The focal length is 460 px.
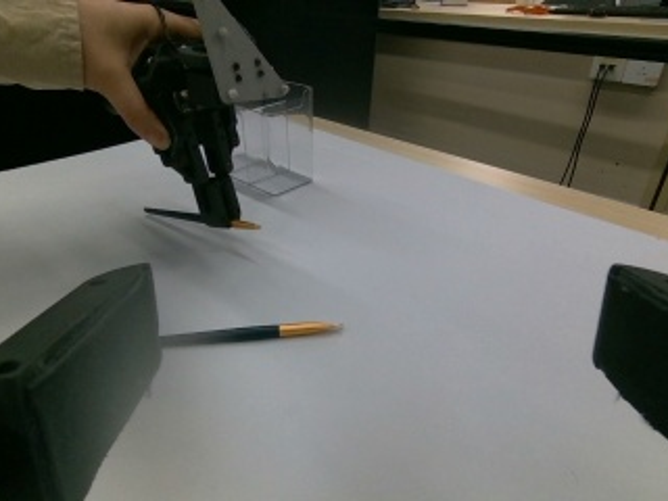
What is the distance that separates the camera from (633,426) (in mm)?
228

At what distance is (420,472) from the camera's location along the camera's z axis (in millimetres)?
209

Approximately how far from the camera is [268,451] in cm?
22.0

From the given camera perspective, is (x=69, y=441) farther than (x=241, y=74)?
No

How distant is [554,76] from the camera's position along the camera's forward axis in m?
1.413

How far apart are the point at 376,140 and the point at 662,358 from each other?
596 mm

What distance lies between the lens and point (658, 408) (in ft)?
0.235

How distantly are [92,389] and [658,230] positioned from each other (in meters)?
0.514

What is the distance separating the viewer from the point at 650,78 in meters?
1.248

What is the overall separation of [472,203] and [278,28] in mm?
843

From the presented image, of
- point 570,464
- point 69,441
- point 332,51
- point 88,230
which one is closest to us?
point 69,441

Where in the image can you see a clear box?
(278, 147)

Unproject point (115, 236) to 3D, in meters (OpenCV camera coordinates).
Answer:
(-0.193, -0.012, 0.400)

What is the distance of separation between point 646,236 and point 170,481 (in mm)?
411

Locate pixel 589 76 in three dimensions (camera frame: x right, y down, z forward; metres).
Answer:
(0.766, -0.523, 1.351)

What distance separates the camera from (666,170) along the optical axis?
1334 mm

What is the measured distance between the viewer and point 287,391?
0.251m

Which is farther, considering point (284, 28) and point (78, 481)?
point (284, 28)
